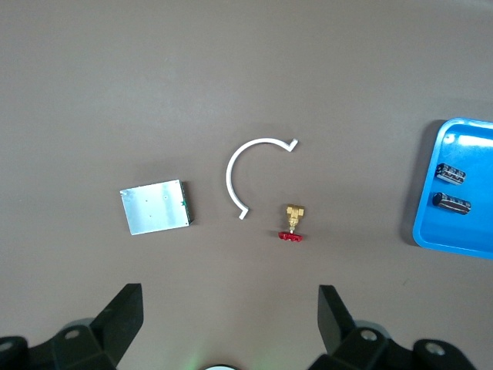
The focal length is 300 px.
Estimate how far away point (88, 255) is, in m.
0.68
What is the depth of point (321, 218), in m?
0.64
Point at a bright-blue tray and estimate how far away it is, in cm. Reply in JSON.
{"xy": [464, 139], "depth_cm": 59.1}
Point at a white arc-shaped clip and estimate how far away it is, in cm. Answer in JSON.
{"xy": [266, 140], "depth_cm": 60.8}
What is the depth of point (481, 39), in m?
0.56
